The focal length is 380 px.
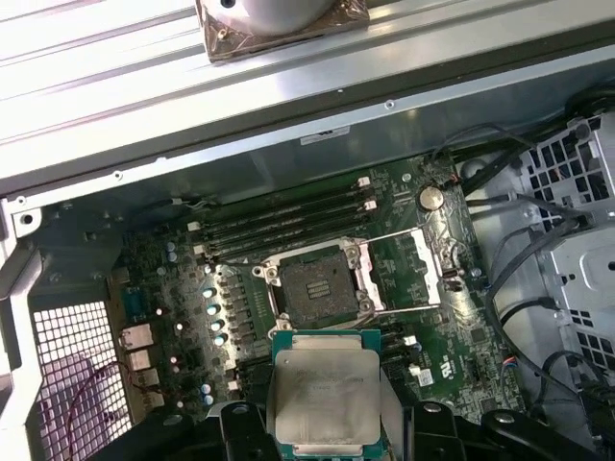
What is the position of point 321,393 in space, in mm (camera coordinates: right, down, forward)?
(7, 65, 155)

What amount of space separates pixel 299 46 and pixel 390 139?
0.166 metres

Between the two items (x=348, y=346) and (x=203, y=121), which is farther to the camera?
(x=203, y=121)

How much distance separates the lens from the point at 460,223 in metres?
0.329

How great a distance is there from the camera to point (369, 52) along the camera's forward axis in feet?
1.195

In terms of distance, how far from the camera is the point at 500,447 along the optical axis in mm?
102

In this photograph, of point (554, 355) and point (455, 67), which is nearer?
point (455, 67)

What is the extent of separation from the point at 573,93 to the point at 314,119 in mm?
212

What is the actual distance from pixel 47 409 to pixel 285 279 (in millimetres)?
182

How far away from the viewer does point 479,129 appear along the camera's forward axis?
0.962 ft

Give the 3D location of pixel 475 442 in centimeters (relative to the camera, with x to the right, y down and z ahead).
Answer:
(4.7, 5.7, 10.4)

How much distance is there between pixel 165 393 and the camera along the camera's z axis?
0.313m

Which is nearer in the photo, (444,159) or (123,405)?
(123,405)

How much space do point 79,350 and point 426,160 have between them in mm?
304

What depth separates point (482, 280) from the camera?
324mm

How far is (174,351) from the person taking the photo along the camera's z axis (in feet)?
1.066

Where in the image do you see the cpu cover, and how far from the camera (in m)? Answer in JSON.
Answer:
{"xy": [432, 269], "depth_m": 0.322}

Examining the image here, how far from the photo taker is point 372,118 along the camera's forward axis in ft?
0.612
